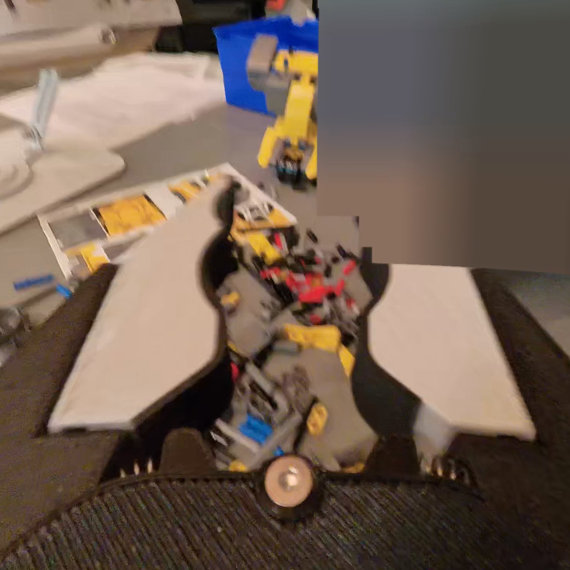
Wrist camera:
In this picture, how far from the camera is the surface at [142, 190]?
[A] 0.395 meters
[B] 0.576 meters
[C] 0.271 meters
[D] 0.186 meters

[A]

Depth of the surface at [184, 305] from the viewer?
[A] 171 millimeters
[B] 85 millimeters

[B]

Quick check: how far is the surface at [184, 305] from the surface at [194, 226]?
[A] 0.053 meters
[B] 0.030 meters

[B]

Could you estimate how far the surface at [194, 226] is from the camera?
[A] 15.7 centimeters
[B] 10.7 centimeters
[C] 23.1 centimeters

[B]

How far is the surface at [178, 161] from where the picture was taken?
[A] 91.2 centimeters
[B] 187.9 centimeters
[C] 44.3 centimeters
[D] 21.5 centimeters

[C]

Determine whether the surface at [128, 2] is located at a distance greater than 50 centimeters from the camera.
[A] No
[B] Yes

[A]

